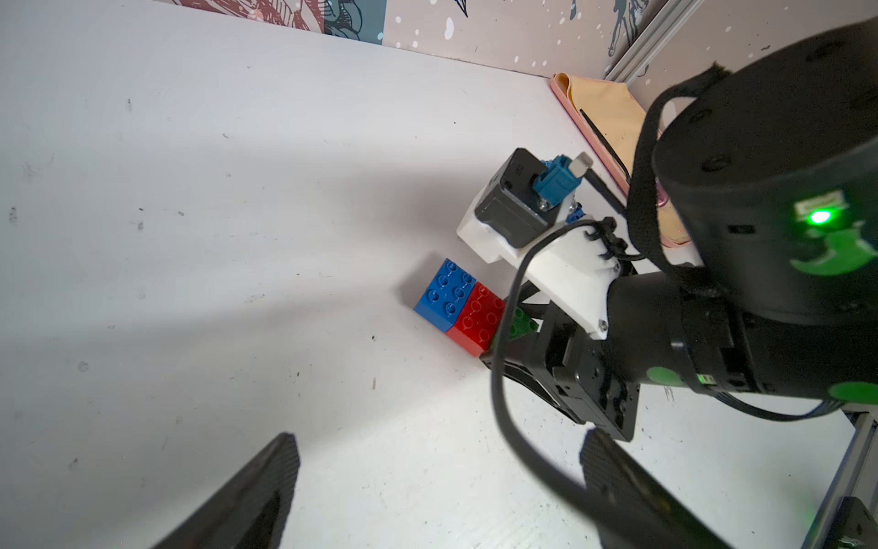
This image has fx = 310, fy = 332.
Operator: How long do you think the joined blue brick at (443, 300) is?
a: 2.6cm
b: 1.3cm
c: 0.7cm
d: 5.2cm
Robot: d
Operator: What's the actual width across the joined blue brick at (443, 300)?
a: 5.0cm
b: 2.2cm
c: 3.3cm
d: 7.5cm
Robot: c
